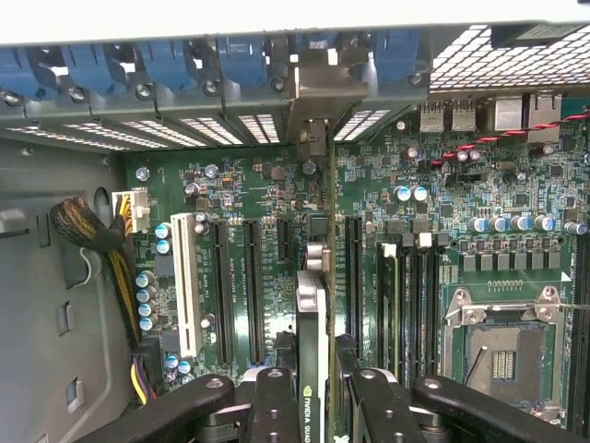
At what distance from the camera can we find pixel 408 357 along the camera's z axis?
0.23 m

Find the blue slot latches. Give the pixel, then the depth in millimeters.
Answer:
(241, 65), 96 millimeters

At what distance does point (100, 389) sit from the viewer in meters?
0.20

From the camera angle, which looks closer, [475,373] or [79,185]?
[79,185]

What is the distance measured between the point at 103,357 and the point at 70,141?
0.12 meters

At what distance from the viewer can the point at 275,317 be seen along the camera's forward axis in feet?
0.75

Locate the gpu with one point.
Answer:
[313, 370]

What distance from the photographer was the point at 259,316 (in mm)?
227

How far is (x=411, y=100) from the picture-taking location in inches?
4.38

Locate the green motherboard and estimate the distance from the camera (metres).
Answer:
[415, 250], 0.218 metres

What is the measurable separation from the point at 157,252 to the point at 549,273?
245 millimetres

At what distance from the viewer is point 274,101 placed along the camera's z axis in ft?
0.36

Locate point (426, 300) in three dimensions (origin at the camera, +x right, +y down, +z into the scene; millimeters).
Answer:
(82, 46, 225)

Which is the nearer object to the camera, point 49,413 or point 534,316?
point 49,413

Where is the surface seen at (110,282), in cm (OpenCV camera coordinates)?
(-10.7, 3.3, 21.0)

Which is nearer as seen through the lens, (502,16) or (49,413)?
(502,16)

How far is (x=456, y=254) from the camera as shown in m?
0.22

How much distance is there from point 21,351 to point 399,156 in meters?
0.21

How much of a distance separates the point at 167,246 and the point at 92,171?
58 millimetres

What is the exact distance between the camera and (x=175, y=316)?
0.23 metres
